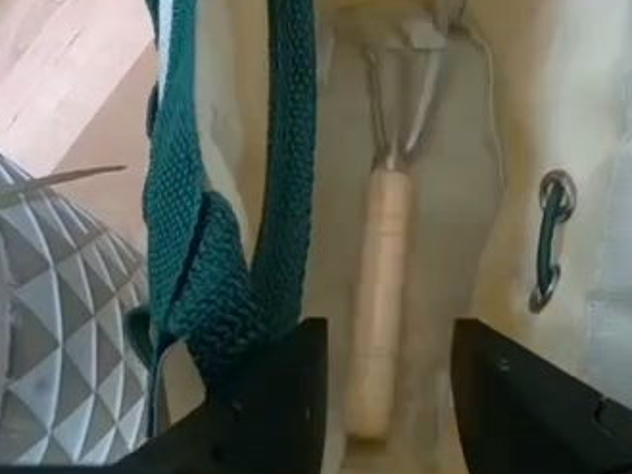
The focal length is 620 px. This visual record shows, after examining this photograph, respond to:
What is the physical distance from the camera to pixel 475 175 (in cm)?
18.4

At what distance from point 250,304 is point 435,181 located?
0.362 ft

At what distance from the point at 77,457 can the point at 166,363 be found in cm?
7.6

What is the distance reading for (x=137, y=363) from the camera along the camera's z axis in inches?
6.80

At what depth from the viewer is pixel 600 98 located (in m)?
0.102

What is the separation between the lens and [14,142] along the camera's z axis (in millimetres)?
266

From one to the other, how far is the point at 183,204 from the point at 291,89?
4.0 centimetres

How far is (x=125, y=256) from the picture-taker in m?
0.202

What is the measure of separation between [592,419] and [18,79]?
27.6 cm

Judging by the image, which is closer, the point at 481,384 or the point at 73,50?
the point at 481,384

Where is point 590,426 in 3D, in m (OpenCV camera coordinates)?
(0.030, 0.021, 0.067)

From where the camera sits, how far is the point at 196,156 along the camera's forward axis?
0.084m

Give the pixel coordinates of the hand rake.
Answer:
[383,271]

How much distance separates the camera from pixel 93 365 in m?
0.146

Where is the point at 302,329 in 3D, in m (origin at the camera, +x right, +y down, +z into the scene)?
(-0.002, 0.015, 0.099)

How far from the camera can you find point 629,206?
0.091 m

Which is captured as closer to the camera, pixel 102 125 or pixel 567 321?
pixel 567 321

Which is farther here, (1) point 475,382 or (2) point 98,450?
(2) point 98,450
